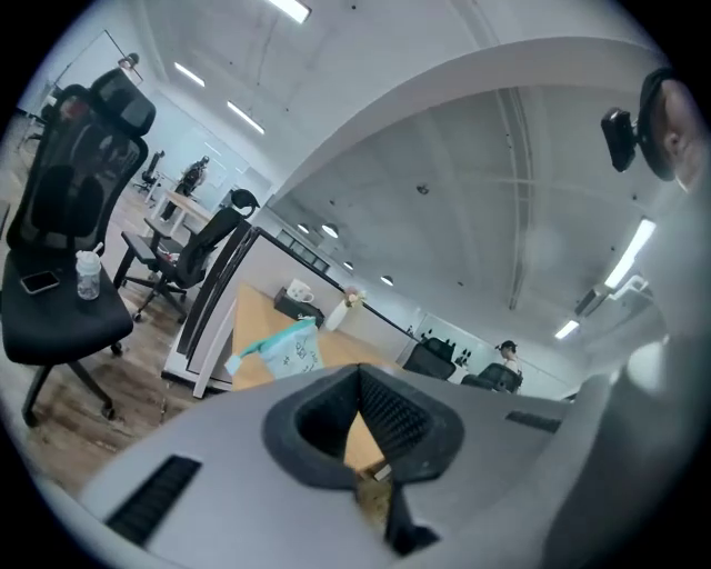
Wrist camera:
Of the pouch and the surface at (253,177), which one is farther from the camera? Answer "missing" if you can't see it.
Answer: surface at (253,177)
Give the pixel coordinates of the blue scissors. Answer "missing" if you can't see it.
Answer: missing
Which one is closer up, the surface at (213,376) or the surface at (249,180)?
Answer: surface at (213,376)
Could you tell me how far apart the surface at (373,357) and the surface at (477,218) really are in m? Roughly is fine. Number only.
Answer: 3.1
